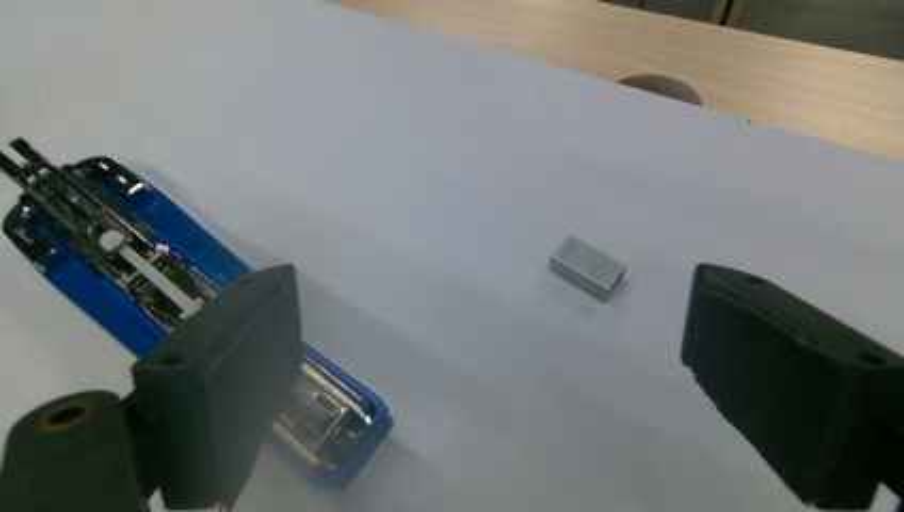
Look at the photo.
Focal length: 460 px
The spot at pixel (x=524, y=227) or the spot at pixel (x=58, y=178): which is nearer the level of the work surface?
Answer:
the spot at pixel (x=524, y=227)
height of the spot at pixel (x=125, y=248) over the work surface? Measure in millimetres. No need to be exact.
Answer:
31 mm
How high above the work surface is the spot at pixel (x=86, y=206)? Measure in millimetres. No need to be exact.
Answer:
30 mm
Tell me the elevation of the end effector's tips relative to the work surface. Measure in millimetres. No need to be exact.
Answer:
52 mm
